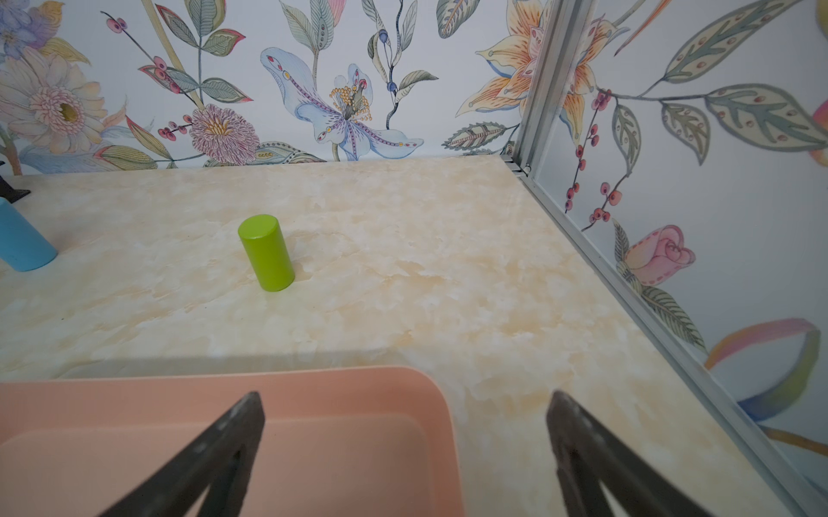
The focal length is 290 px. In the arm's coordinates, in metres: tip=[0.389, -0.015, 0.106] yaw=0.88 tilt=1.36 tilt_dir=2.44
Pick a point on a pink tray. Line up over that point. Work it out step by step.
Pink tray: at (358, 453)
Spot straight below the gripper: (402, 496)
Offset right in the image ~ -0.026 m
Offset up in the image ~ 0.017 m
Image right, in the arm's axes = (cos(yaw), sin(yaw)) = (cos(0.88), sin(0.88)) = (0.637, 0.771)
Image up, in the arm's axes = (-sin(yaw), cos(yaw)) = (-0.771, 0.637)
Move = offset right * image right + offset up * image up = -0.026 * (0.637, 0.771) + 0.017 * (-0.771, 0.637) = (-0.030, -0.009) m
New position = tip + move = (0.389, -0.015) + (-0.030, -0.009) = (0.359, -0.024) m
Distance to move = sqrt((-0.030)**2 + (-0.009)**2) = 0.031 m
Lined up before moving (within 0.02 m)? 0.031 >= 0.02, so no
